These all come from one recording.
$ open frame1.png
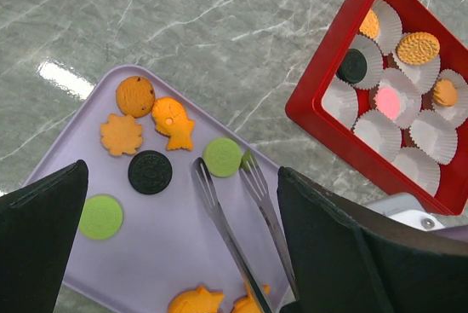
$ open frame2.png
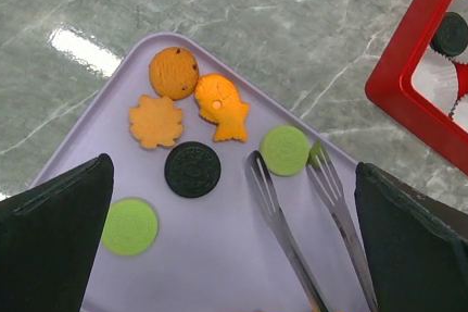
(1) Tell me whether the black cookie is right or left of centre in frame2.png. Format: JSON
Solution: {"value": "right"}
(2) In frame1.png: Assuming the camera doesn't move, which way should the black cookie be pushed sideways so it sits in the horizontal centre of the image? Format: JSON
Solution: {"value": "left"}
